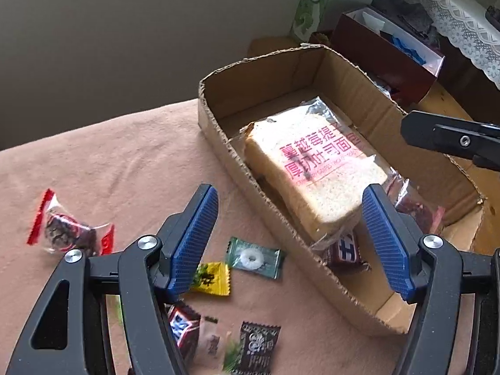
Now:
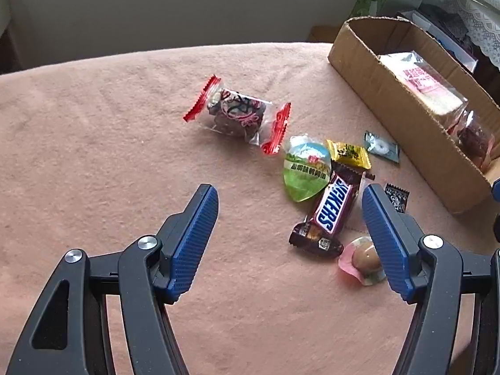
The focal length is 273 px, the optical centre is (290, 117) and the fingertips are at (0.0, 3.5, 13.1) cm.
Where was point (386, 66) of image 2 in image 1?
[257, 145]
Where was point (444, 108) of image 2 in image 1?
[344, 203]
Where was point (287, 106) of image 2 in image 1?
[112, 228]
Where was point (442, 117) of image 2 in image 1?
[335, 225]
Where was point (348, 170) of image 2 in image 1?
[189, 305]
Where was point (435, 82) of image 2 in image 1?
[342, 150]
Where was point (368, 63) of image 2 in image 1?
[223, 149]
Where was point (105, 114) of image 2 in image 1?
out of view
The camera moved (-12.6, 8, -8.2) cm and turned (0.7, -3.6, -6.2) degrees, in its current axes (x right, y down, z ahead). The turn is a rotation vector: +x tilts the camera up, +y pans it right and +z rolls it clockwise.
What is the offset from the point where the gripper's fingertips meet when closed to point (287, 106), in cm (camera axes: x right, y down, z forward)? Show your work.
In image 1: (112, 228)
Lens distortion: too large to triangulate
Depth by eye ≈ 24.4 cm
Right of the camera = (x - centre x) × depth / focal length = (287 - 290) × 24.4 / 273 = -0.3 cm
Down from the camera = (y - centre y) × depth / focal length = (106 - 117) × 24.4 / 273 = -1.0 cm
From the fingertips = (right, down, depth) - fingertips = (-0.3, -1.0, 24.4) - (0.0, 3.5, 13.1) = (-0.3, -4.5, 11.3) cm
Would the fingertips close on that exact spot? no
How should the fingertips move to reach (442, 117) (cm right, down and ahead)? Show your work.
In image 1: (335, 225)
Lens distortion: noticeable, but triangulation still works here
Corrected for the turn = (335, 225) rotated by (-0.7, 3.6, 6.2) degrees = (341, 235)
Shift in y = 235 - 117 = 118 px
Pixels from centre = 235 - 117 = 118 px
Depth = (focal length × move down - pixels from centre × move ahead) / shift = (273 × 8 - 118 × (-8.2)) / 118 = (2184 - (-967.6)) / 118 = 3151.6 / 118 = 26.7 cm
Right of the camera ≈ 16.8 cm
Down from the camera ≈ 0.0 cm
From the fingertips = (right, down, depth) - fingertips = (16.8, 0.0, 26.7) - (0.0, 3.5, 13.1) = (16.8, -3.5, 13.6) cm
Would the fingertips close on that exact spot? no
